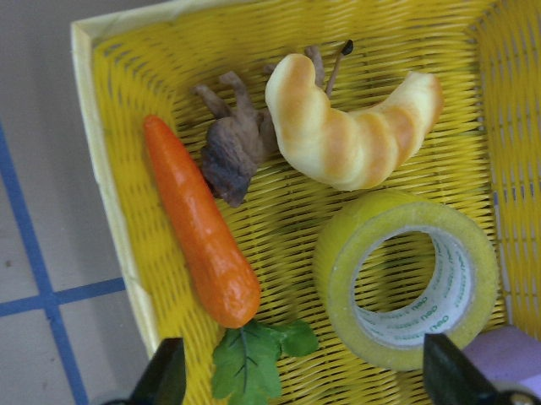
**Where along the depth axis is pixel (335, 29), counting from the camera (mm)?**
Roughly 256 mm.

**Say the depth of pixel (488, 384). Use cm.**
Roughly 11.1 cm.

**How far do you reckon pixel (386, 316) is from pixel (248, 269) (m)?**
Roughly 0.116 m.

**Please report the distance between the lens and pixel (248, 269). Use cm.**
Roughly 25.9 cm.

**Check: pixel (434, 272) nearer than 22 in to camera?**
Yes.

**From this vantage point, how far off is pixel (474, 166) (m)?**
Roughly 0.294 m.

